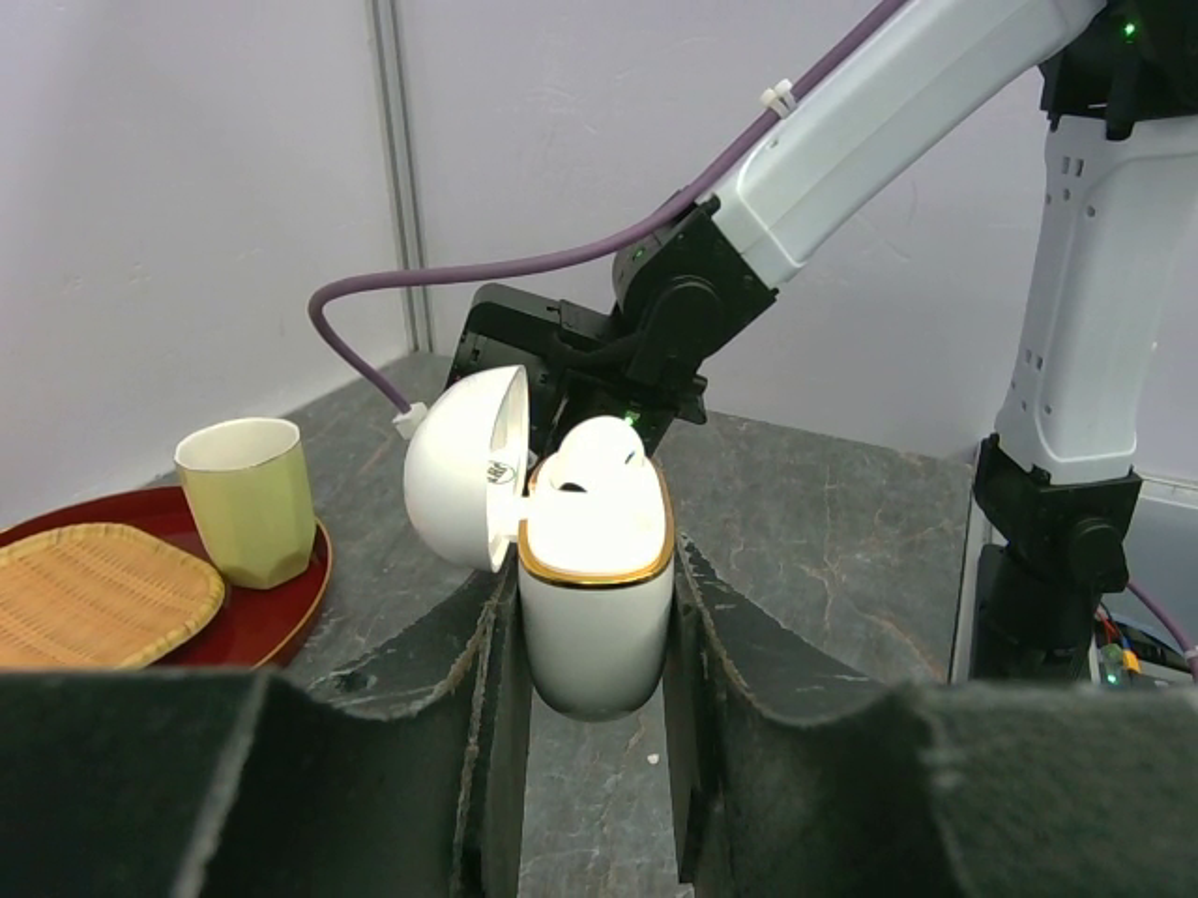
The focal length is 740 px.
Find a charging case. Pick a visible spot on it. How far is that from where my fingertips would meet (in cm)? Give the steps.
Where the fingertips would meet: pixel (601, 544), depth ≈ 14.9 cm
Charging case: pixel (588, 528), depth ≈ 10.2 cm
Forward = object depth - fingertip depth = 10.2 - 14.9 = -4.7 cm
Right of the fingertips ≈ -0.1 cm
Down from the fingertips ≈ -0.8 cm
Total distance = √(forward² + right² + down²) = √((-4.7)² + (-0.1)² + (-0.8)²) = 4.8 cm
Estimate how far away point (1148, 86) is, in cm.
31.5
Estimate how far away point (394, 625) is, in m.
0.524
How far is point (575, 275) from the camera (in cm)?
88.6
